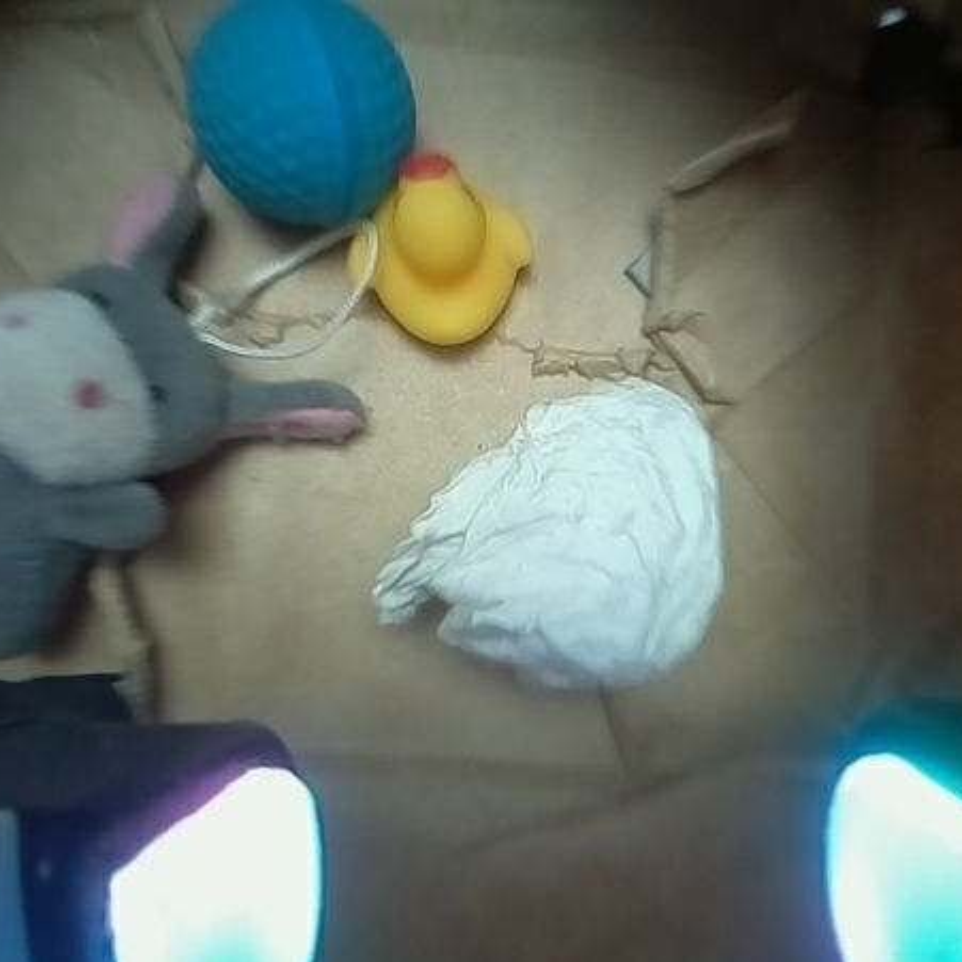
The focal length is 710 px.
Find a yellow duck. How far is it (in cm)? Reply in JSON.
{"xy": [442, 259], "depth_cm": 12.8}
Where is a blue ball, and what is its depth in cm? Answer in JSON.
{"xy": [301, 107], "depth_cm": 11.0}
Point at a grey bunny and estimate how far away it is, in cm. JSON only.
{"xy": [45, 436], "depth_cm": 9.9}
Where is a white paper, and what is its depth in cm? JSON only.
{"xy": [574, 532], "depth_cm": 11.2}
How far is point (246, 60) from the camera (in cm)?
10.8
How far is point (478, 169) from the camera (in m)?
0.148
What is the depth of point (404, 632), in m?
0.146
